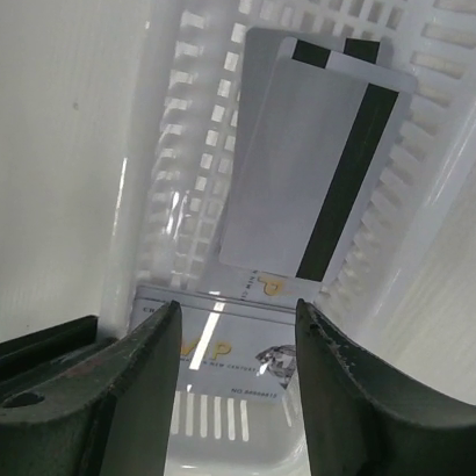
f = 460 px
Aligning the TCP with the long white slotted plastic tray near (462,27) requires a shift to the right.
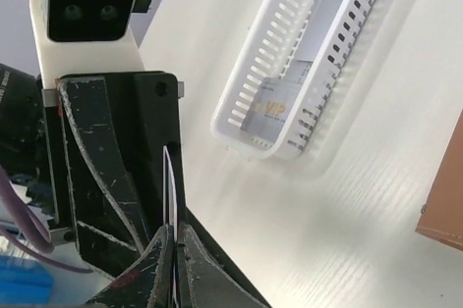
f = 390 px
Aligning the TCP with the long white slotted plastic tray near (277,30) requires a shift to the right.
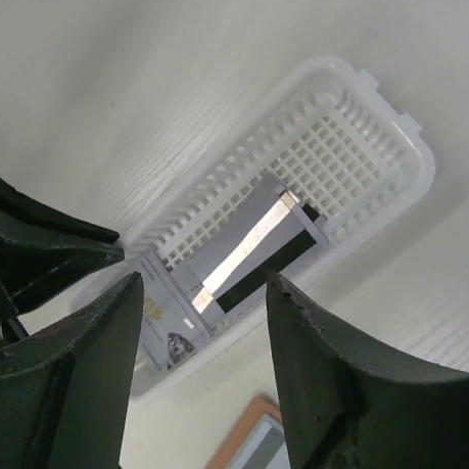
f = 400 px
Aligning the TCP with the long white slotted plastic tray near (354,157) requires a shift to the right.
